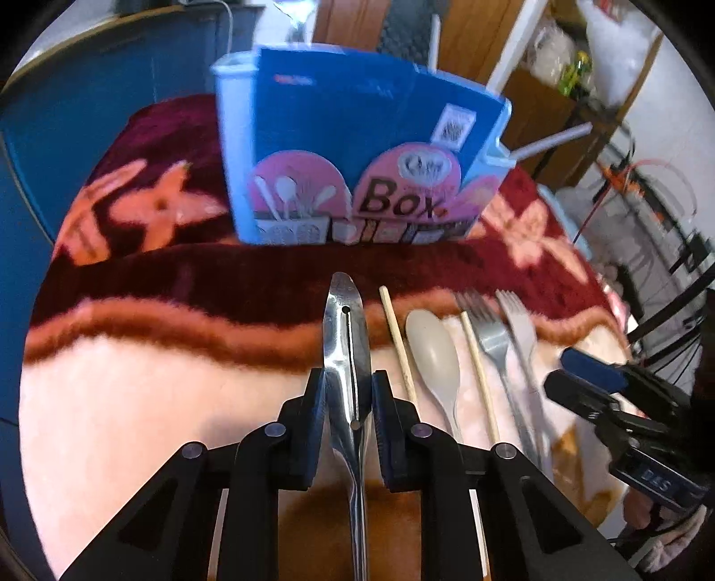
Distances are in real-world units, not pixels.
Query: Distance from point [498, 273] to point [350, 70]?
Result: About 17.7 cm.
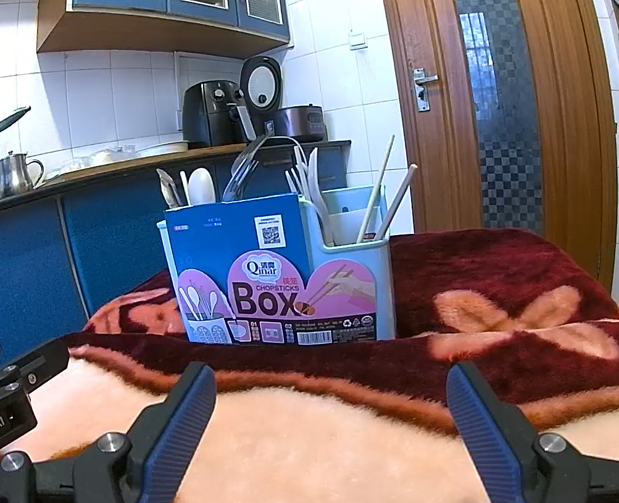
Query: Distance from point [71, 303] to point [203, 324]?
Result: About 56.3 cm.
